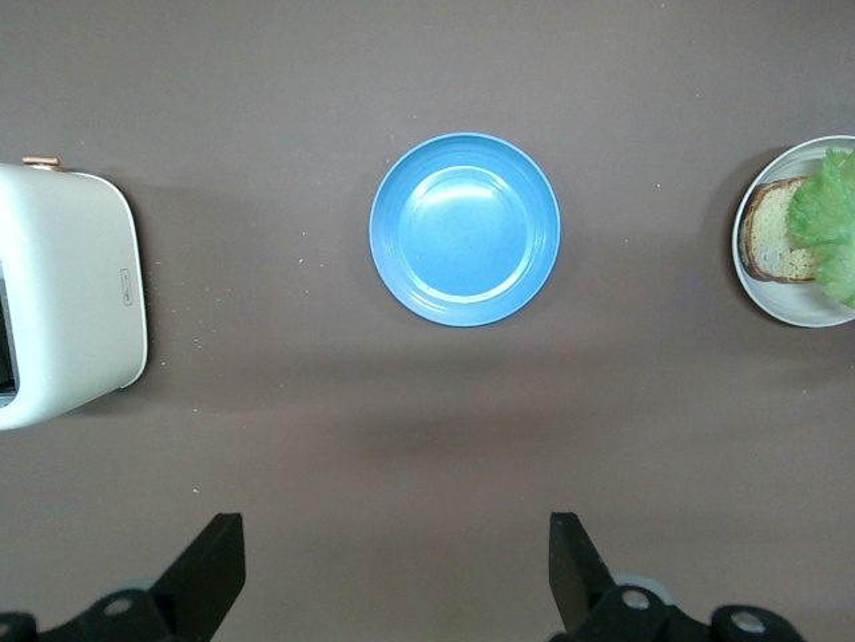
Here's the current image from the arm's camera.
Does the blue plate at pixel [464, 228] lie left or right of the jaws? Right.
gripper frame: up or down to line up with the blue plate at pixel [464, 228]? Up.
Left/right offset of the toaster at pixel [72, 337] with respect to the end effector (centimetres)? Left by 30.6 centimetres.
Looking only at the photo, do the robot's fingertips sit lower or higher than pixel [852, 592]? Higher.
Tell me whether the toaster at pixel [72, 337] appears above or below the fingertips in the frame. Above.
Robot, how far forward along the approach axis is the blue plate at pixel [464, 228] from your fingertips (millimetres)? 406 millimetres.
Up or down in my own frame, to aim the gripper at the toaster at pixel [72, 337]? Up.
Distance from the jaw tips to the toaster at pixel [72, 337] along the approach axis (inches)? 11.4 inches.
